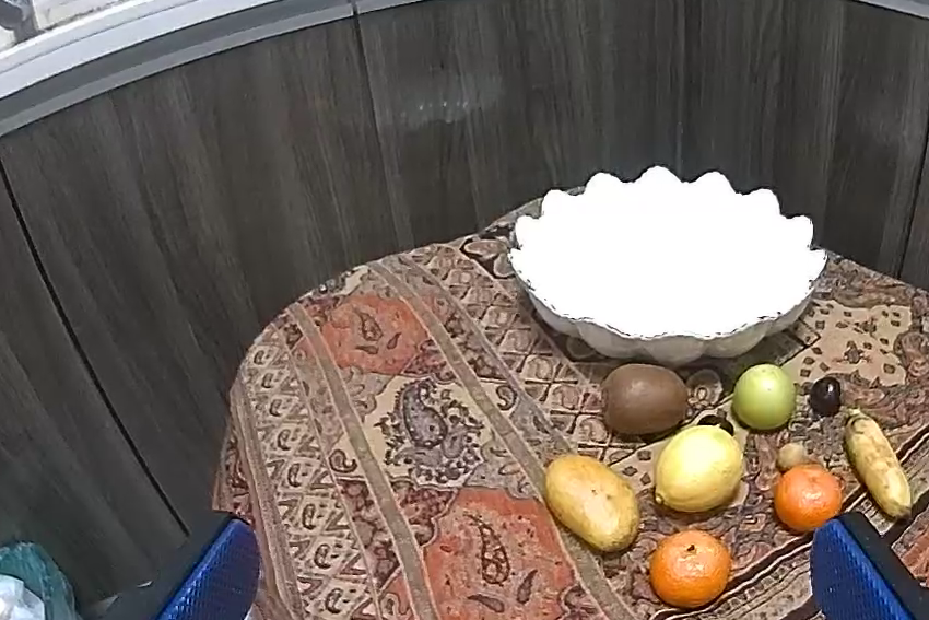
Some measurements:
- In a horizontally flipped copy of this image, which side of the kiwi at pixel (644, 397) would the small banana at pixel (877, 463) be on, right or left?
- Left.
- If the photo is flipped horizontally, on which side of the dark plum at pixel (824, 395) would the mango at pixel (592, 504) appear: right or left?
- Right.
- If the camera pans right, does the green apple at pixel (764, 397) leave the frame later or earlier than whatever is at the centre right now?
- Later.
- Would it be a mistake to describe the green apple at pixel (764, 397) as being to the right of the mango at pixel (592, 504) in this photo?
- No.
